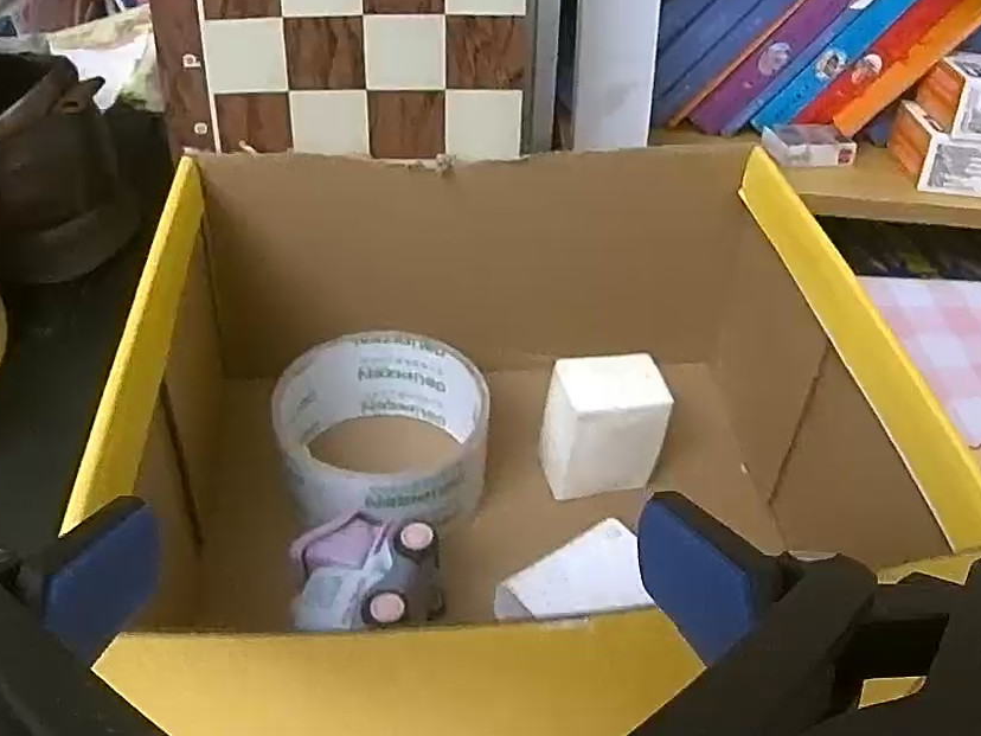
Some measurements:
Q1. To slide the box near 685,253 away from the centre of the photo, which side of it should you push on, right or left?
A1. left

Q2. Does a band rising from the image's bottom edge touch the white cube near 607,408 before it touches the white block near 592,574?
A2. no

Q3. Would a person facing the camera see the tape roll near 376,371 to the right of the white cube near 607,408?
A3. yes

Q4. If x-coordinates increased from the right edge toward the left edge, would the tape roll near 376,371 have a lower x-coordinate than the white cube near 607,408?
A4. no

